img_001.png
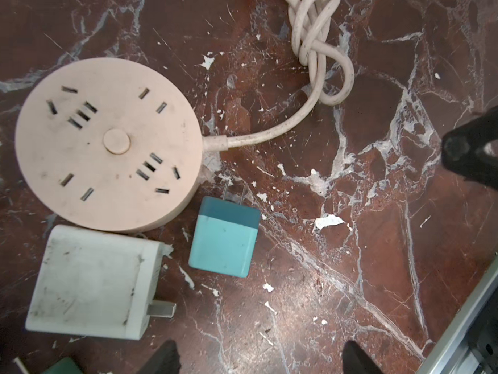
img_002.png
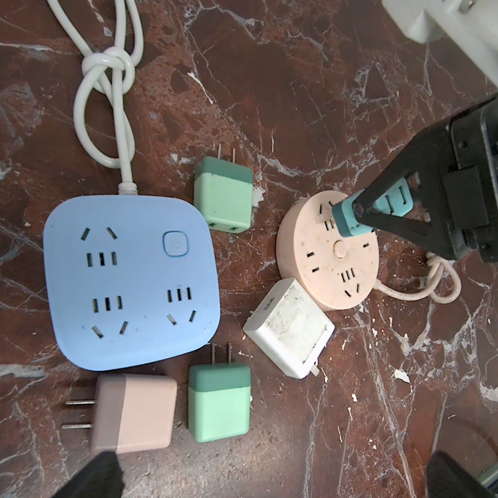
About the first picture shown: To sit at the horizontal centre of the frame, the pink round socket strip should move right.
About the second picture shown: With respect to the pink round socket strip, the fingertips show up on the left side of the frame.
